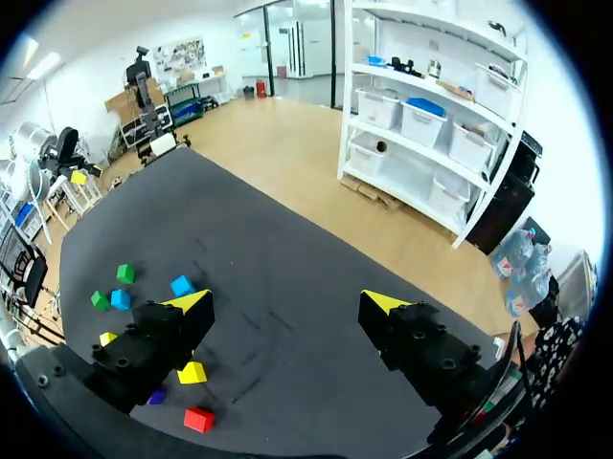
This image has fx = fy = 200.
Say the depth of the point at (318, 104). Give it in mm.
roughly 3069 millimeters
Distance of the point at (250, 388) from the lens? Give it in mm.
roughly 205 millimeters
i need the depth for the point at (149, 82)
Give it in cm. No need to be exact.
roughly 181 centimeters
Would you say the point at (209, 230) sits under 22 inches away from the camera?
yes
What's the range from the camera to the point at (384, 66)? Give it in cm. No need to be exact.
roughly 87 centimeters
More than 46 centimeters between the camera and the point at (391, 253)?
yes
